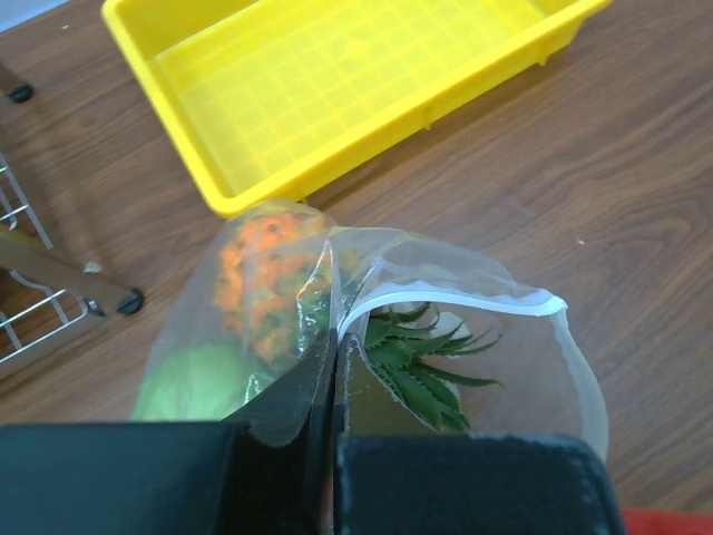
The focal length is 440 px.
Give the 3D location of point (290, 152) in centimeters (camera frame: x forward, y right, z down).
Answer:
(38.4, -6.5, -10.5)

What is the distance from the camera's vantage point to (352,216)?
0.366 metres

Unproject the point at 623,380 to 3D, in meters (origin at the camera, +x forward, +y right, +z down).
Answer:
(0.317, 0.191, 0.081)

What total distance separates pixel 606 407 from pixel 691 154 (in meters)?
0.230

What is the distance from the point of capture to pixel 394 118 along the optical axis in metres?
0.318

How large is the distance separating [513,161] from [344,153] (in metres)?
0.152

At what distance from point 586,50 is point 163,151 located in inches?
15.89

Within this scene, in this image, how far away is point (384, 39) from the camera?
1.361 feet

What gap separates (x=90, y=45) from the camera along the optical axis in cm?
43.7

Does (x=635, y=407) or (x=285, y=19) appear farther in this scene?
(x=285, y=19)

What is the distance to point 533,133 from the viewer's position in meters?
0.379

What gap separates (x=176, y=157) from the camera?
1.288ft

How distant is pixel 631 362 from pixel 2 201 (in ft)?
1.678

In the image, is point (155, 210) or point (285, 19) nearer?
point (155, 210)

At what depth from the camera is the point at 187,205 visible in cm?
37.8

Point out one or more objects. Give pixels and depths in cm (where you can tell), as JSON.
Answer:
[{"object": "zip-top bag", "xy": [490, 346], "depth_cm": 32.5}, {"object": "pineapple", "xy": [265, 266]}]

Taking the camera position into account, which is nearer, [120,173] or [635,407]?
[635,407]

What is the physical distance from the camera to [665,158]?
0.366 metres
